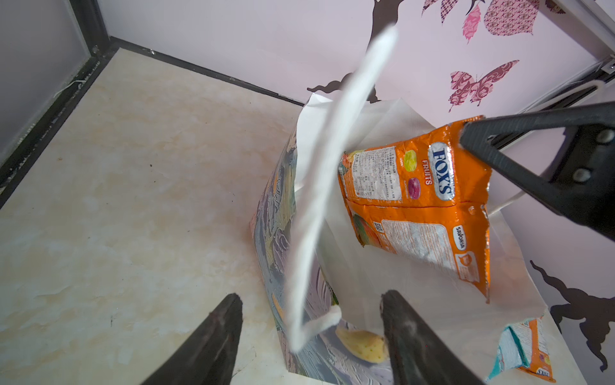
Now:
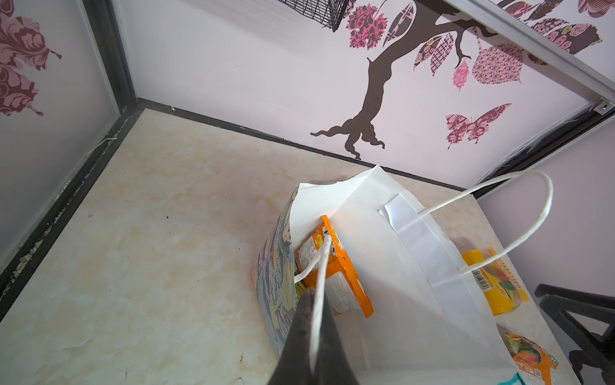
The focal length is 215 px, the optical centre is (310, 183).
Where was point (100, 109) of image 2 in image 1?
[65, 44]
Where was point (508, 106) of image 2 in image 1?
[515, 64]
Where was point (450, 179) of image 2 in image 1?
hidden
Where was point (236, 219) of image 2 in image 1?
[228, 172]
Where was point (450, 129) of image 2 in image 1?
[453, 89]
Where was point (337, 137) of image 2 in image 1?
[335, 94]
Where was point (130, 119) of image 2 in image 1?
[102, 60]
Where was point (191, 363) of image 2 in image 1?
[183, 312]
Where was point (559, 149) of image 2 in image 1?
hidden
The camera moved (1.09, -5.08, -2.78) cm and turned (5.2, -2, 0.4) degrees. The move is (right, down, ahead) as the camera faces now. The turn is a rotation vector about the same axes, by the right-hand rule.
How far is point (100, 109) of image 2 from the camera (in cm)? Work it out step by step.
Match in image 1: (65, 44)
Lens distortion: small, but non-square pixels can throw off triangulation
Depth ~ 45.5 cm
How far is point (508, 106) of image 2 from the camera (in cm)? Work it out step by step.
Match in image 1: (515, 64)
Lens distortion: small, but non-square pixels can throw off triangulation
Depth ~ 62.6 cm
